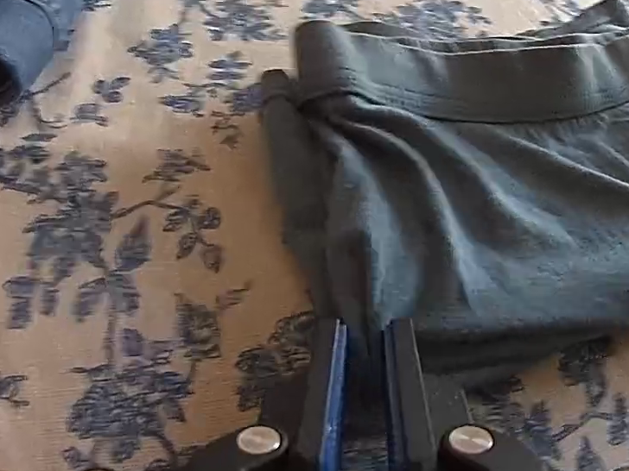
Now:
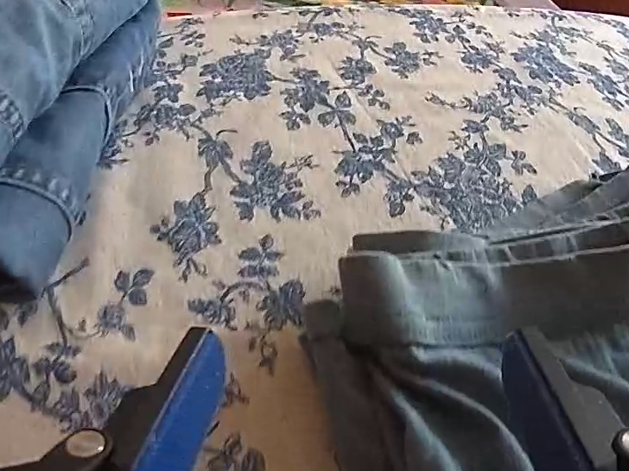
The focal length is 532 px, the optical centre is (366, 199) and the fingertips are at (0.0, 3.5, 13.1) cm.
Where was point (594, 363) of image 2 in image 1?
[535, 143]
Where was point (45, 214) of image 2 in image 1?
[35, 21]
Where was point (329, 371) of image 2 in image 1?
[277, 131]
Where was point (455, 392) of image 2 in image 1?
[390, 136]
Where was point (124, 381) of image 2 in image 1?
[94, 157]
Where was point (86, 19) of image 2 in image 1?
out of view
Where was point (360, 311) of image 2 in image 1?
[307, 74]
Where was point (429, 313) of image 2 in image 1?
[373, 76]
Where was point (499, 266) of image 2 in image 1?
[444, 54]
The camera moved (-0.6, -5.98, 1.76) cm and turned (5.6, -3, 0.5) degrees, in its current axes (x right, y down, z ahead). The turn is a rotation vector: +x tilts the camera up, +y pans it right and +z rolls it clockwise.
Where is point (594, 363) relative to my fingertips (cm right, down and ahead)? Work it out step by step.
Match in image 1: (535, 143)
Lens distortion: too large to triangulate
Depth ≈ 17.4 cm
Right of the camera ≈ 8.3 cm
Down from the camera ≈ 6.0 cm
From the fingertips = (right, down, depth) - fingertips = (8.3, 6.0, 17.4) - (0.0, 3.5, 13.1) = (8.3, 2.5, 4.3) cm
Between the fingers? no
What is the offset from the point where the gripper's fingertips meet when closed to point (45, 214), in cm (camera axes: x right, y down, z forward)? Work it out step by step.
Match in image 1: (35, 21)
Lens distortion: too large to triangulate
Depth ≈ 17.2 cm
Right of the camera ≈ -12.0 cm
Down from the camera ≈ 0.6 cm
From the fingertips = (right, down, depth) - fingertips = (-12.0, 0.6, 17.2) - (0.0, 3.5, 13.1) = (-12.0, -2.9, 4.1) cm
Between the fingers? no
